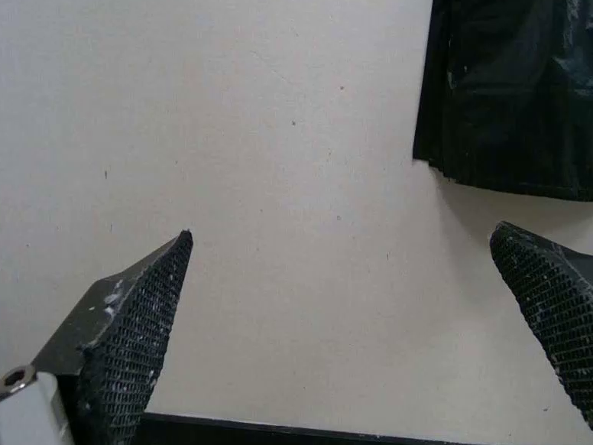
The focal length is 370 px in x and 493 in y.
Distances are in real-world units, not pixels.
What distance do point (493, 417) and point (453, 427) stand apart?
0.211 ft

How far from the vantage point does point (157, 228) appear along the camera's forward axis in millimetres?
548

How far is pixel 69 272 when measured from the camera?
57.3cm

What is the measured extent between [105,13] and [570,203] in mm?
656

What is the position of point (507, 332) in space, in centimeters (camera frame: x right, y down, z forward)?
(32.2, 12.6, 55.9)

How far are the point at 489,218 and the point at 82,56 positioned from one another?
1.892ft

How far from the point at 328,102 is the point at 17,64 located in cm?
41.6

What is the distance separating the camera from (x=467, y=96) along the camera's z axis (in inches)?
17.38

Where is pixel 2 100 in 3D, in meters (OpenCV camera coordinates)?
(-0.397, -0.124, 0.518)

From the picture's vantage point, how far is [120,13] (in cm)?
48.1

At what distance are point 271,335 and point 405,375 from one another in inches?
8.44

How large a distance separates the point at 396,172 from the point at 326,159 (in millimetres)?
98

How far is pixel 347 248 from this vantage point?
1.774 feet

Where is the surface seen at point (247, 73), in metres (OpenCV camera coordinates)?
(-0.062, -0.147, 0.490)

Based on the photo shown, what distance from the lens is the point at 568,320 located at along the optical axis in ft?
0.31

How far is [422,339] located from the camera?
57.0 cm

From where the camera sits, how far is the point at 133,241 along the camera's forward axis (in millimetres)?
556

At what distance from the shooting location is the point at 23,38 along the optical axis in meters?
0.50
